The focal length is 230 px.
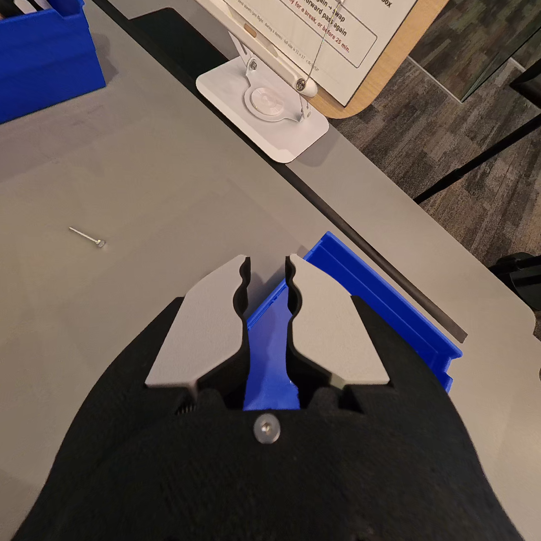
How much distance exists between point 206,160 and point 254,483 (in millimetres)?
407

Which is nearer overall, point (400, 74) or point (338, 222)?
point (338, 222)

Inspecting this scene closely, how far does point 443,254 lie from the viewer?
1.433ft

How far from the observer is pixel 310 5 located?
237mm

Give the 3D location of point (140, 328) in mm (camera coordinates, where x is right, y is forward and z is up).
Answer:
(-162, 283, -73)

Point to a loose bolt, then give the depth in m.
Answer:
(88, 237), 0.292 m

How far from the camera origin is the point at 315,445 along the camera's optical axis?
1.87 inches

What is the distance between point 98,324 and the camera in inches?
10.76

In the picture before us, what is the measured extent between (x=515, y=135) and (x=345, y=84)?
2.050ft

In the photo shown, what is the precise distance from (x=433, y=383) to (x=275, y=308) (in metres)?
0.269

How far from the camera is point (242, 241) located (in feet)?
1.138

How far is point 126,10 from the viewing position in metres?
0.415

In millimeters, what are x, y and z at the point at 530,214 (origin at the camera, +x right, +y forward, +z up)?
(1963, 1716, 423)

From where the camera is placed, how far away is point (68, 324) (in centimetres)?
26.7

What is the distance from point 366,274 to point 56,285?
37.4 centimetres

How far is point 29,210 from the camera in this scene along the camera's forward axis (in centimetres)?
28.9

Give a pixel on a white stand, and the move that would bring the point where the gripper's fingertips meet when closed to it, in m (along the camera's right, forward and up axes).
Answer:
[263,111], offset (-0.011, 0.267, 0.282)

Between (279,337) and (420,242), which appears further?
(420,242)

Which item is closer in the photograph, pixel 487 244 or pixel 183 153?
pixel 183 153
